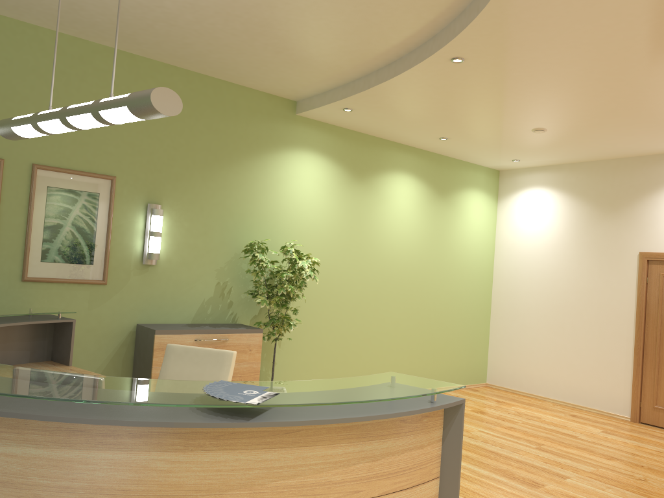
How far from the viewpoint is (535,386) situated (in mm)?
8217

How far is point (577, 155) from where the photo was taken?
7591 millimetres

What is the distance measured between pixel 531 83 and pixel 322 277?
10.3 feet

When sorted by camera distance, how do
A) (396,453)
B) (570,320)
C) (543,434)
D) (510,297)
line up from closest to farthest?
(396,453) → (543,434) → (570,320) → (510,297)

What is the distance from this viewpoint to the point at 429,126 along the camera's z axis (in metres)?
6.66

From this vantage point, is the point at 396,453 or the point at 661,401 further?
the point at 661,401

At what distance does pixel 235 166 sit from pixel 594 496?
4.46 meters

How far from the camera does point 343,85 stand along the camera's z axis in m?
5.85

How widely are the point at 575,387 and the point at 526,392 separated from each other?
0.76 m

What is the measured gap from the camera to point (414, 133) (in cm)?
705

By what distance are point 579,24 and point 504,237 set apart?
5.28 meters

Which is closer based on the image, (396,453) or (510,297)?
(396,453)

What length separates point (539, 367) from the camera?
8.19m

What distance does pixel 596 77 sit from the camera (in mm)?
4726

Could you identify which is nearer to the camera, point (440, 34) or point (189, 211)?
point (440, 34)

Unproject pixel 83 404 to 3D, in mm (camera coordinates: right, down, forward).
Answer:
(-885, 553, 2046)

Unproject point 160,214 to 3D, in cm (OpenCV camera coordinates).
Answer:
(-162, -33, 543)

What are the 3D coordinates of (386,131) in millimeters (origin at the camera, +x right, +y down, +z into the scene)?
(661, -1437, 7019)

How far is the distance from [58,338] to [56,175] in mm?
1415

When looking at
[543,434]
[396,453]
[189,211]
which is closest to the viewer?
[396,453]

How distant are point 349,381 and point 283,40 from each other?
3305 millimetres

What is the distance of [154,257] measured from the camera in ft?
17.7

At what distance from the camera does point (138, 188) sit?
214 inches
